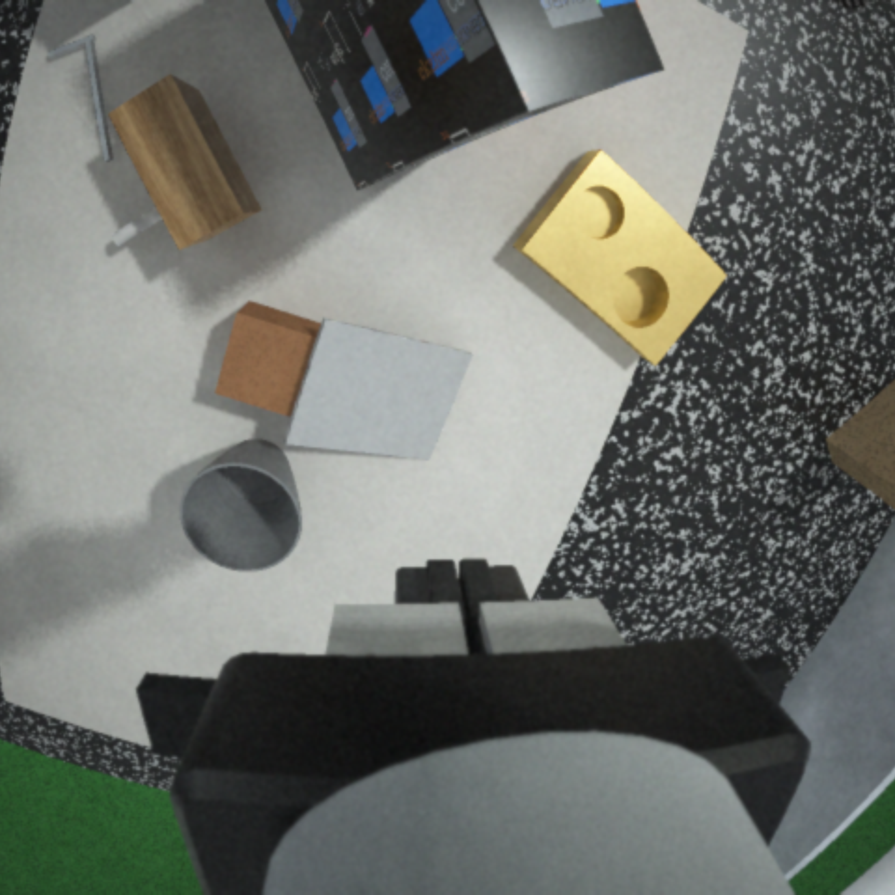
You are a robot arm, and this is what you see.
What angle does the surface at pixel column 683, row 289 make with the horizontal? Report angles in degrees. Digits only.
0
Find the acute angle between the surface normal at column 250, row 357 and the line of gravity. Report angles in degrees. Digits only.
0
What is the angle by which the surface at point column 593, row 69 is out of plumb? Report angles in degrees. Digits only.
77
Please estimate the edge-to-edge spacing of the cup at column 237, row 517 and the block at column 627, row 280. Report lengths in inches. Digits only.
6.8
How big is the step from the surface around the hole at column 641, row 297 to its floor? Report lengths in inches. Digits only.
0.7
